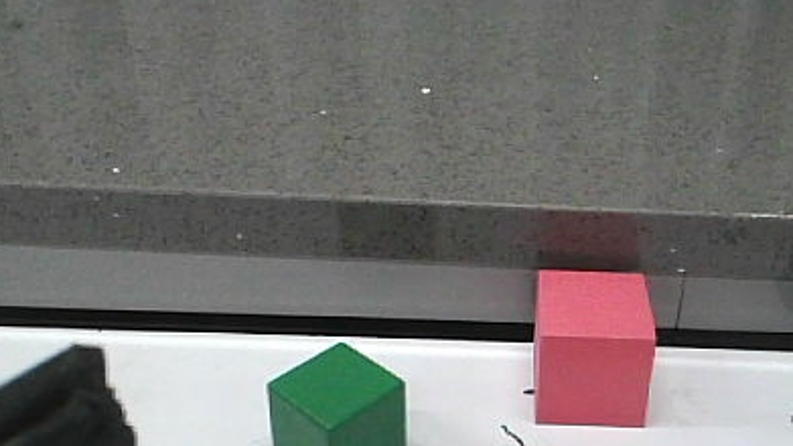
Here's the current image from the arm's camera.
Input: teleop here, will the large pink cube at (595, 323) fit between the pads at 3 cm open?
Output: No
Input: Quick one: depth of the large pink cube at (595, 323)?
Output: 51.2 cm
